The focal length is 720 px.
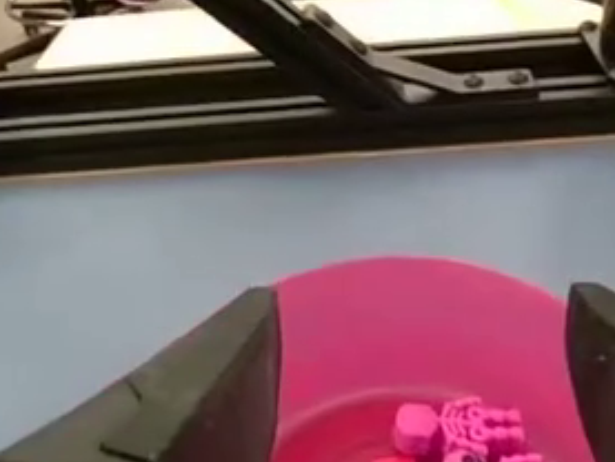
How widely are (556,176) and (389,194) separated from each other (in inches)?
2.83

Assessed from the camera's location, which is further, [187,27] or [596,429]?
[187,27]

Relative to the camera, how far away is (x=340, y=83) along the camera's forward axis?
0.318m

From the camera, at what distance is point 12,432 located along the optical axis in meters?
0.233

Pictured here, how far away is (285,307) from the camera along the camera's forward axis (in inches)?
8.03

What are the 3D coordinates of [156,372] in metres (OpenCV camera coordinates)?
(-0.016, 0.015, 0.077)

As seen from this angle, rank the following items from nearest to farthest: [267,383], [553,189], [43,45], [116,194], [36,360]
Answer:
[267,383] < [36,360] < [553,189] < [116,194] < [43,45]

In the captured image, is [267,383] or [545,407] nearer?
[267,383]

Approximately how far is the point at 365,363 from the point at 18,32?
8.079ft

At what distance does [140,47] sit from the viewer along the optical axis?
1.513 feet

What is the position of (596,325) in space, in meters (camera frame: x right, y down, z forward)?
(0.039, 0.013, 0.094)

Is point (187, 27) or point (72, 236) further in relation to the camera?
point (187, 27)

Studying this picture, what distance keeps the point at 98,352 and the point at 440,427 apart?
12.4 centimetres

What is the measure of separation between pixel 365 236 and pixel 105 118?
0.155 metres

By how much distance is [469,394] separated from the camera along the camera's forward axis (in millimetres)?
205

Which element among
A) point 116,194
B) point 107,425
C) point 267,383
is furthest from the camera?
point 116,194

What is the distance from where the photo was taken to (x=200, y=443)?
0.223ft

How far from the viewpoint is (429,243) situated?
27.9 cm

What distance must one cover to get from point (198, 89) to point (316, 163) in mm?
88

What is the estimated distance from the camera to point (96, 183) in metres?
0.341

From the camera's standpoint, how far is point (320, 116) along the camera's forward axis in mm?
333

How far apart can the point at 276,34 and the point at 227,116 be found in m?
0.056

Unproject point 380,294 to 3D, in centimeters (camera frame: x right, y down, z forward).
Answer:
(2.1, 1.8, 20.6)
